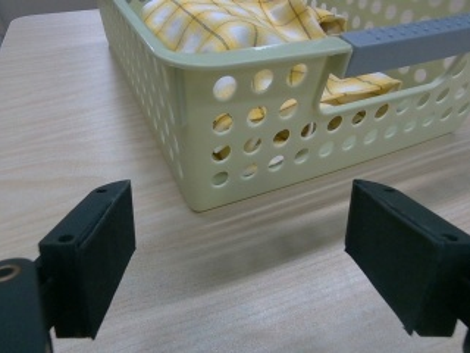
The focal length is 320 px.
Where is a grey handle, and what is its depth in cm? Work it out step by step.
Position in the image: (400, 46)
Edges: (419, 22), (425, 60)
Size in pixels = sqrt((425 - 419)**2 + (60 - 22)**2) = 38 px
Real size ~ 1.5 cm
Depth = focal length * real size / size in pixels = 320 * 1.5 / 38 = 12.6 cm
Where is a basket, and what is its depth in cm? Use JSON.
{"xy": [450, 40], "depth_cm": 12.8}
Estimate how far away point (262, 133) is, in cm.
13.8
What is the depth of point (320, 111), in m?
0.140
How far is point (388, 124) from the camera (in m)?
0.174
